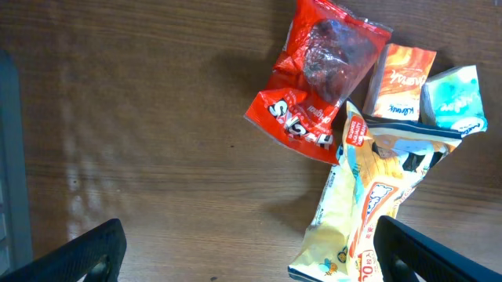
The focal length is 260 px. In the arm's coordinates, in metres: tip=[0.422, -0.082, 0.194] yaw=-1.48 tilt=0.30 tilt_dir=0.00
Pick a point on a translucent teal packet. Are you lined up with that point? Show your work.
Translucent teal packet: at (450, 100)
Spot straight below the gripper: (246, 143)
Error right in the image ≈ 0.215 m
Error up in the image ≈ 0.051 m
Image right, in the arm's axes = (cos(yaw), sin(yaw)) = (cos(-1.48), sin(-1.48)) = (0.091, -0.996)
Image up, in the arm's axes = (-sin(yaw), cos(yaw)) = (0.996, 0.091)
Move = error right × image right + error up × image up = 0.215 × (0.091, -0.996) + 0.051 × (0.996, 0.091) = (0.070, -0.209) m
Target = tip + move = (0.422, -0.082) + (0.070, -0.209) = (0.492, -0.291) m
Length of the move = √(0.070² + (-0.209)²) = 0.220 m
Lined up (within 0.02 m)? 0.220 ≥ 0.02, so no
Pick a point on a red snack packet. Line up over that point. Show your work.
Red snack packet: at (335, 43)
Spot straight below the gripper: (246, 143)
Error right in the image ≈ 0.084 m
Error up in the image ≈ 0.104 m
Image right, in the arm's axes = (cos(yaw), sin(yaw)) = (cos(-1.48), sin(-1.48)) = (0.091, -0.996)
Image up, in the arm's axes = (-sin(yaw), cos(yaw)) = (0.996, 0.091)
Move = error right × image right + error up × image up = 0.084 × (0.091, -0.996) + 0.104 × (0.996, 0.091) = (0.111, -0.074) m
Target = tip + move = (0.422, -0.082) + (0.111, -0.074) = (0.533, -0.156) m
Length of the move = √(0.111² + (-0.074)²) = 0.133 m
Lined up already (within 0.02 m)? 0.133 ≥ 0.02, so no
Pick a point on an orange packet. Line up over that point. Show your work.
Orange packet: at (403, 65)
Spot straight below the gripper: (246, 143)
Error right in the image ≈ 0.157 m
Error up in the image ≈ 0.085 m
Image right, in the arm's axes = (cos(yaw), sin(yaw)) = (cos(-1.48), sin(-1.48)) = (0.091, -0.996)
Image up, in the arm's axes = (-sin(yaw), cos(yaw)) = (0.996, 0.091)
Move = error right × image right + error up × image up = 0.157 × (0.091, -0.996) + 0.085 × (0.996, 0.091) = (0.099, -0.149) m
Target = tip + move = (0.422, -0.082) + (0.099, -0.149) = (0.521, -0.231) m
Length of the move = √(0.099² + (-0.149)²) = 0.179 m
Lined up already (within 0.02 m)? 0.179 ≥ 0.02, so no
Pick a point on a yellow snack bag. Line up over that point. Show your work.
Yellow snack bag: at (391, 150)
Spot straight below the gripper: (246, 143)
Error right in the image ≈ 0.137 m
Error up in the image ≈ 0.004 m
Image right, in the arm's axes = (cos(yaw), sin(yaw)) = (cos(-1.48), sin(-1.48)) = (0.091, -0.996)
Image up, in the arm's axes = (-sin(yaw), cos(yaw)) = (0.996, 0.091)
Move = error right × image right + error up × image up = 0.137 × (0.091, -0.996) + 0.004 × (0.996, 0.091) = (0.016, -0.136) m
Target = tip + move = (0.422, -0.082) + (0.016, -0.136) = (0.438, -0.218) m
Length of the move = √(0.016² + (-0.136)²) = 0.137 m
Lined up already (within 0.02 m)? 0.137 ≥ 0.02, so no
